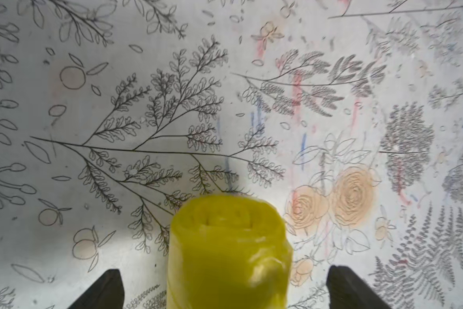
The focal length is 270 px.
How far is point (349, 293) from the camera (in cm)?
7.6
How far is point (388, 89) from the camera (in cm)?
18.3
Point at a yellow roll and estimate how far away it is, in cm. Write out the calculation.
Pixel: (230, 255)
Endpoints: (167, 278), (288, 281)
Apparent size = sqrt((288 - 167)^2 + (281 - 278)^2) = 121 px
Physical size: about 4.4 cm
Distance from the camera = focal length * physical size / apparent size = 270 * 4.4 / 121 = 9.8 cm
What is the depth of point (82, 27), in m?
0.108
